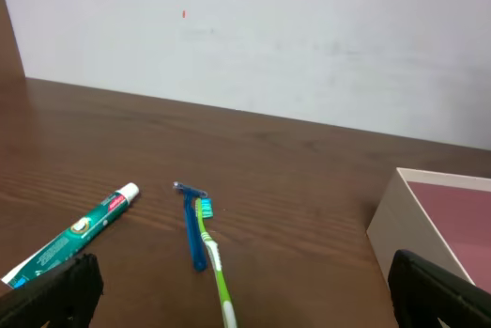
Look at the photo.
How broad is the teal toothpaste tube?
My estimate is 0.024 m.
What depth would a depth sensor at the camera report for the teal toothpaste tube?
That's 0.282 m.
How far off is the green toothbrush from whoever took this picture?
Approximately 0.359 m.
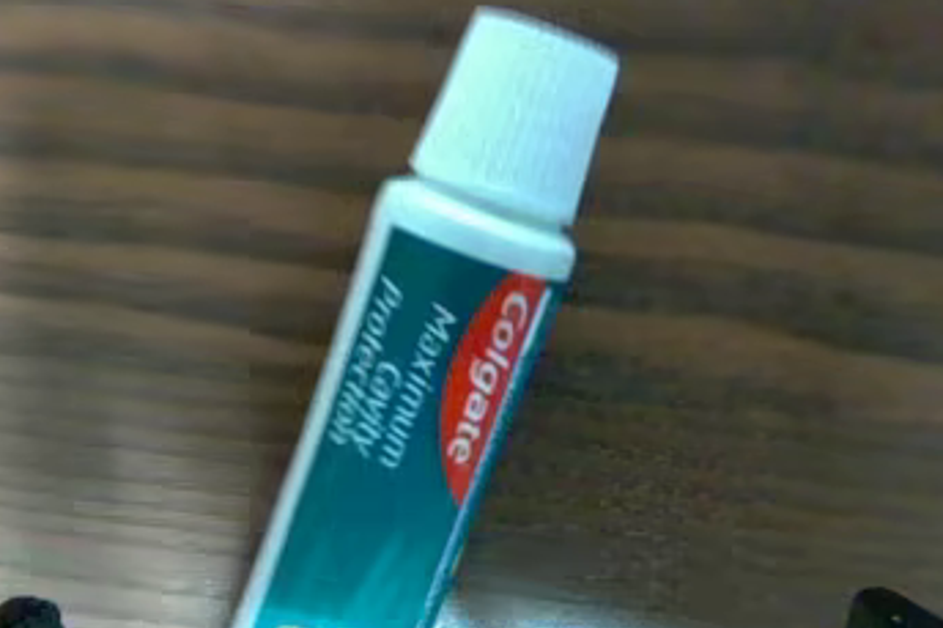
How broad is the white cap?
My estimate is 0.016 m.
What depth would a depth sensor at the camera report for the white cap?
That's 0.088 m.
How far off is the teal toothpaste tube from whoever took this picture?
Approximately 0.088 m.
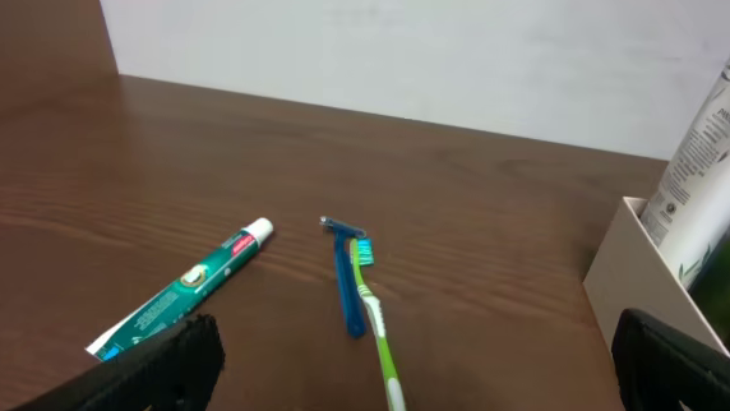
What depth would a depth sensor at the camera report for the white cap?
That's 0.345 m.
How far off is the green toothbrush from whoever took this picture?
Approximately 0.358 m.
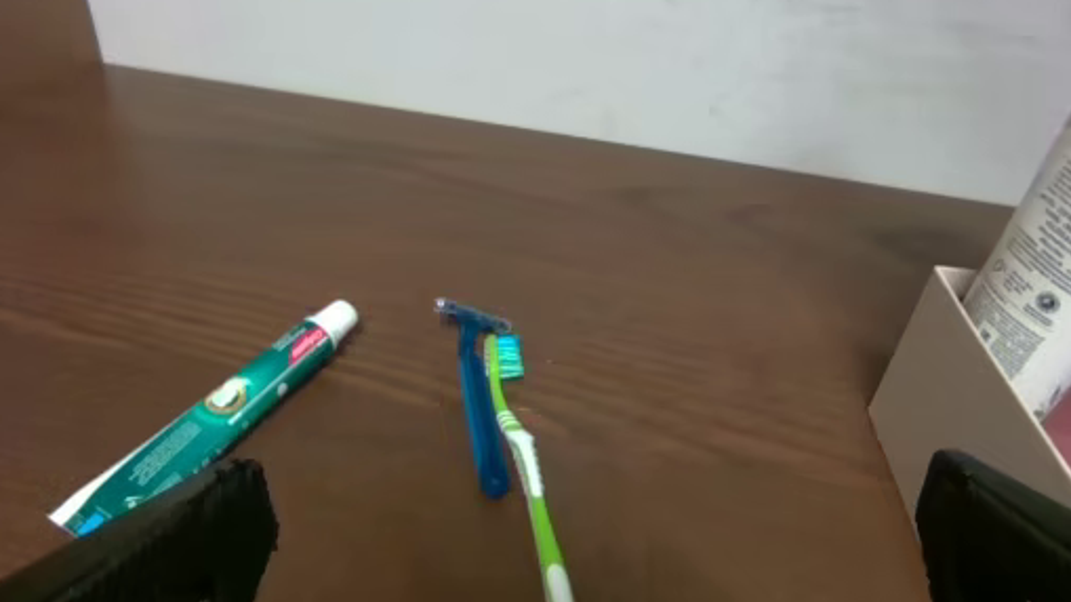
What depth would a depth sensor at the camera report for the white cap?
That's 0.346 m.
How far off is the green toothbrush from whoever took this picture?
Approximately 0.355 m.
